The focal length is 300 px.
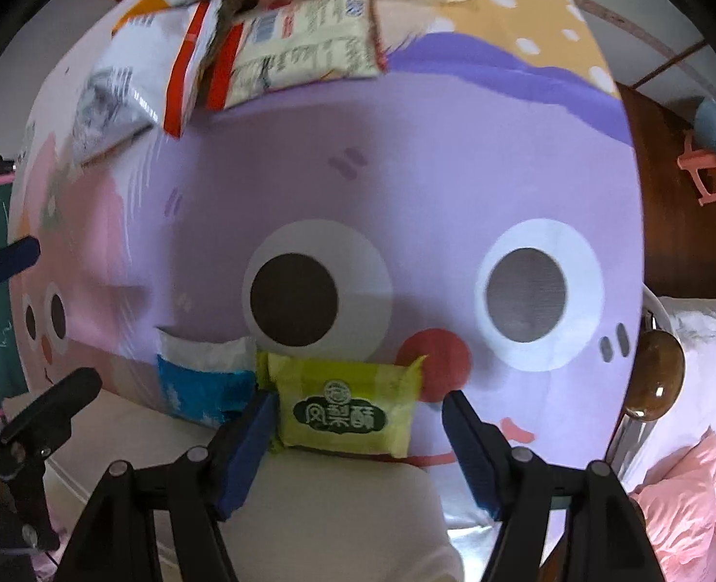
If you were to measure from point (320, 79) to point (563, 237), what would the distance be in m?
0.125

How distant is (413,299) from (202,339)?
10.3 cm

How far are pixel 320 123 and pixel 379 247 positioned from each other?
6.1 centimetres

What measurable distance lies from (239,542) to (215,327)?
0.096 meters

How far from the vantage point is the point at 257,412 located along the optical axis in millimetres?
95

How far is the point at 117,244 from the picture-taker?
0.136 metres

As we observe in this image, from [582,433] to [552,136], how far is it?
0.487 ft

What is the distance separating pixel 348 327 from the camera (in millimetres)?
121

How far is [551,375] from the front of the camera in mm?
110

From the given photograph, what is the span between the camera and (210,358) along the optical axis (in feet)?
0.400

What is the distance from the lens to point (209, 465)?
0.067 m

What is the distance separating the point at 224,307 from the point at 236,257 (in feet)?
0.080

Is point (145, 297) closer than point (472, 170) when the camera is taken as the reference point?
No

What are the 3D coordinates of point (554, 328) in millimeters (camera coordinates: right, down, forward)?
(86, 15, 108)

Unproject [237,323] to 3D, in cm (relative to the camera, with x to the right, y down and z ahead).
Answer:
(-5.5, 1.4, 12.8)

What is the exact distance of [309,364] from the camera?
0.375 ft

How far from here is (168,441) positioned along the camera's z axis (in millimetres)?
112

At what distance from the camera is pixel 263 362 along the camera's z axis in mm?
117

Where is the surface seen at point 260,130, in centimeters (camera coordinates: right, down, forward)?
(-4.4, -7.4, 11.7)

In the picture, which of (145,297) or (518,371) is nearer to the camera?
(518,371)
